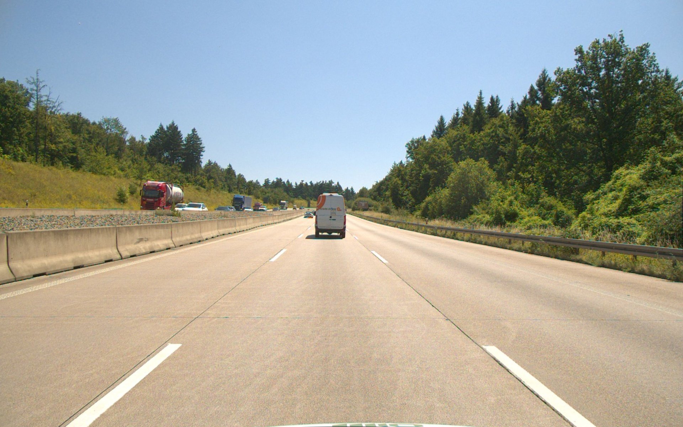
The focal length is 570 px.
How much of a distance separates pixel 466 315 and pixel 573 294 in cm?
359

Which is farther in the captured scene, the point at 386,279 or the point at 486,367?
the point at 386,279

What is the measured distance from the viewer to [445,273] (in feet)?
49.9

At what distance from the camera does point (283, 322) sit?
8.05 metres

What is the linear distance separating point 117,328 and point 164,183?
69.4 metres

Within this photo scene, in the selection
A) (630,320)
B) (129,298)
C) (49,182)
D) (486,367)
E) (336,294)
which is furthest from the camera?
(49,182)

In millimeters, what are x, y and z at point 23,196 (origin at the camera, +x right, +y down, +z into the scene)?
(-34349, -1384, 60931)

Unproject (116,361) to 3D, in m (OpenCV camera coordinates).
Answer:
(-2.37, 1.49, 5.90)

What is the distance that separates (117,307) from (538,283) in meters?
9.06

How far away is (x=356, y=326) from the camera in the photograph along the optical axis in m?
7.82

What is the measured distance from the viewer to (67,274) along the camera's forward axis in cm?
1398

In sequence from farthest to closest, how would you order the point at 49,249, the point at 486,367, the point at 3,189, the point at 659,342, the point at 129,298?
the point at 3,189
the point at 49,249
the point at 129,298
the point at 659,342
the point at 486,367

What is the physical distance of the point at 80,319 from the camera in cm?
823

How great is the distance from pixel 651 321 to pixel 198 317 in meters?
6.69

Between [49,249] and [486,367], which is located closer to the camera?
[486,367]

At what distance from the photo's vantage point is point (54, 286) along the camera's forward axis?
38.5 feet

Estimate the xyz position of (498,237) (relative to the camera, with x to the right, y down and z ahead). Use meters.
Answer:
(8.34, 1.44, 31.61)

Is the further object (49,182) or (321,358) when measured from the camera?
(49,182)

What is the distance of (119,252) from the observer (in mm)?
18305

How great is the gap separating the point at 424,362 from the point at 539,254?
1880 centimetres

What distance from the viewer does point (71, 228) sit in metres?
18.5

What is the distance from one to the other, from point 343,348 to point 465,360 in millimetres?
1346

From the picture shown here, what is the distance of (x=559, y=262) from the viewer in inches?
749
